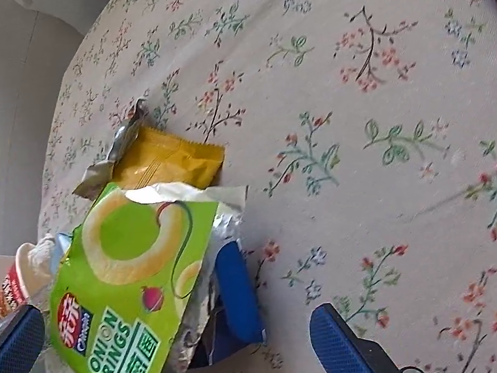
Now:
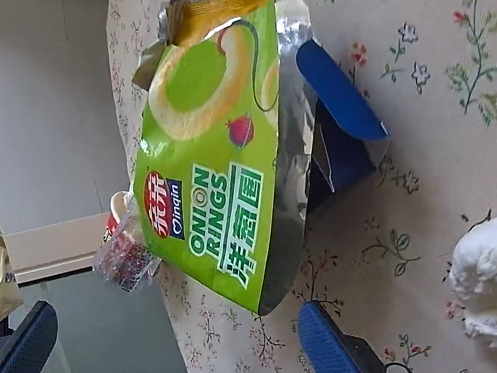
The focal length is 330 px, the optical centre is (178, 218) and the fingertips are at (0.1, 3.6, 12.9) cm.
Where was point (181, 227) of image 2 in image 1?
[84, 347]
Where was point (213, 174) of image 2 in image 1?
[121, 321]
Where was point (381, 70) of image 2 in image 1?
[284, 273]
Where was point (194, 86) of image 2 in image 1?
[125, 239]
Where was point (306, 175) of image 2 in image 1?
[193, 348]
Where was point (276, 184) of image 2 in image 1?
[169, 355]
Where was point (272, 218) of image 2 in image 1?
out of view
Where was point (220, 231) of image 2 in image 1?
[116, 363]
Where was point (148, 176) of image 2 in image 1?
[65, 295]
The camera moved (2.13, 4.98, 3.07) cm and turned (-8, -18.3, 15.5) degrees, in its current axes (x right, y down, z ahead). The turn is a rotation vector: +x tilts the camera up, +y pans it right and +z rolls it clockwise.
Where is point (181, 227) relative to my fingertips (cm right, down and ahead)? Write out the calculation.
In image 1: (84, 347)
Lens distortion: too large to triangulate
Depth ≈ 16.1 cm
Right of the camera = (x - centre x) × depth / focal length = (181 - 178) × 16.1 / 330 = 0.1 cm
Down from the camera = (y - centre y) × depth / focal length = (227 - 218) × 16.1 / 330 = 0.4 cm
Offset = (right, down, depth) - fingertips = (0.1, 0.4, 16.1) - (0.1, 3.6, 12.9) = (0.0, -3.2, 3.2) cm
Is that point where the fingertips would close? no
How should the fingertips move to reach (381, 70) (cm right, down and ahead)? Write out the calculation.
In image 1: (284, 273)
Lens distortion: too large to triangulate
Depth ≈ 11.5 cm
Right of the camera ≈ 9.0 cm
Down from the camera ≈ -6.6 cm
Offset = (right, down, depth) - fingertips = (9.0, -6.6, 11.5) - (0.1, 3.6, 12.9) = (8.9, -10.2, -1.4) cm
Is that point where the fingertips would close? no
